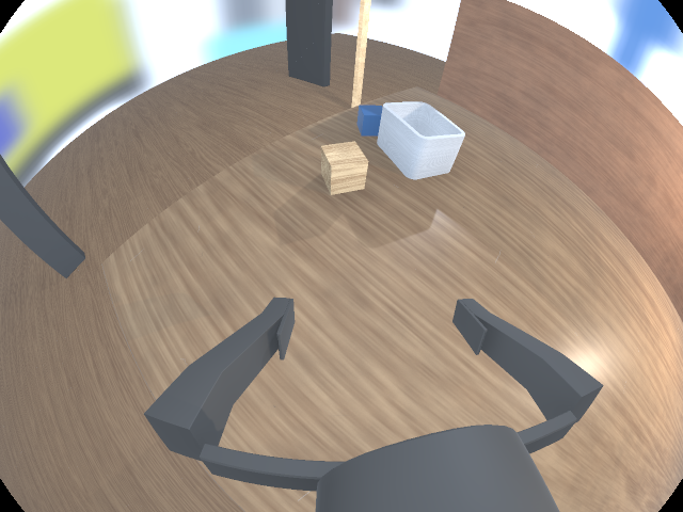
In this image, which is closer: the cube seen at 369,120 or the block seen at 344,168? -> the block
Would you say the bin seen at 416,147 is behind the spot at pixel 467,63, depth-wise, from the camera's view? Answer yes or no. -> no
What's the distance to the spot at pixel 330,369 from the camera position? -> approximately 20.7 cm
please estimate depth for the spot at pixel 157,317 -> approximately 21.7 cm
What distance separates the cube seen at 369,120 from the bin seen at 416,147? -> approximately 11.8 cm
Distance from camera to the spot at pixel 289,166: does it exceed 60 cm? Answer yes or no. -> no
